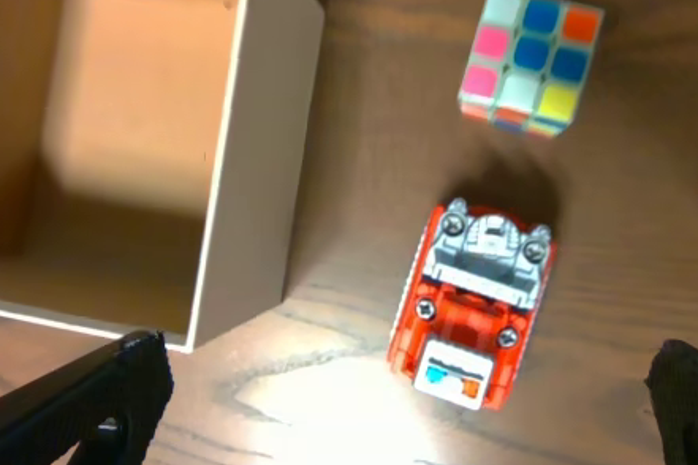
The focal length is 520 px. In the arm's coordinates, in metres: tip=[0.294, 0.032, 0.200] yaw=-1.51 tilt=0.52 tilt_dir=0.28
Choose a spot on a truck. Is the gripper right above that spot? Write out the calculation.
Truck: at (475, 301)
Spot straight below the gripper: (443, 289)
Offset right in the image ≈ 0.015 m
Offset up in the image ≈ -0.006 m
Image right, in the arm's axes = (cos(yaw), sin(yaw)) = (cos(-1.51), sin(-1.51)) = (0.061, -0.998)
Image up, in the arm's axes = (-sin(yaw), cos(yaw)) = (0.998, 0.061)
Move = offset right × image right + offset up × image up = 0.015 × (0.061, -0.998) + (-0.006) × (0.998, 0.061) = (-0.005, -0.015) m
Target = tip + move = (0.294, 0.032) + (-0.005, -0.015) = (0.289, 0.017) m
Distance to move = √((-0.005)² + (-0.015)²) = 0.016 m
Lined up (within 0.02 m)? 0.016 < 0.02, so yes
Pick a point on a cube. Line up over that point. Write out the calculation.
Cube: at (531, 60)
Spot straight below the gripper: (443, 289)
Offset right in the image ≈ 0.042 m
Offset up in the image ≈ 0.107 m
Image right, in the arm's axes = (cos(yaw), sin(yaw)) = (cos(-1.51), sin(-1.51)) = (0.061, -0.998)
Image up, in the arm's axes = (-sin(yaw), cos(yaw)) = (0.998, 0.061)
Move = offset right × image right + offset up × image up = 0.042 × (0.061, -0.998) + 0.107 × (0.998, 0.061) = (0.109, -0.035) m
Target = tip + move = (0.294, 0.032) + (0.109, -0.035) = (0.403, -0.003) m
Distance to move = √(0.109² + (-0.035)²) = 0.114 m
Lined up to begin with (within 0.02 m)? 0.114 ≥ 0.02, so no
